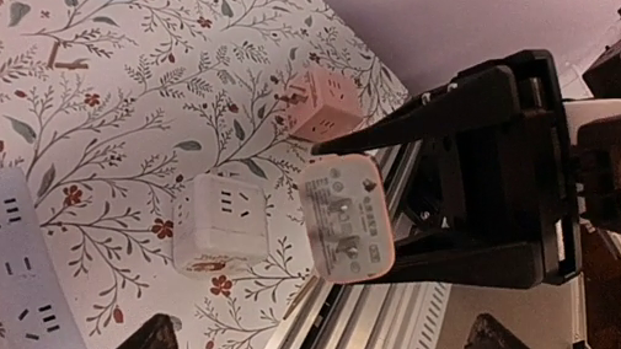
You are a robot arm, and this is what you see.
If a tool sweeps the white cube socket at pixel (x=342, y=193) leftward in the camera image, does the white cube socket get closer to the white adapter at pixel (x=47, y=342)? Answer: yes
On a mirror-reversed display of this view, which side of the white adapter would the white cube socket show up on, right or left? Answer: left
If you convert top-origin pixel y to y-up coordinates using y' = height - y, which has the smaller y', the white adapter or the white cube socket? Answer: the white adapter
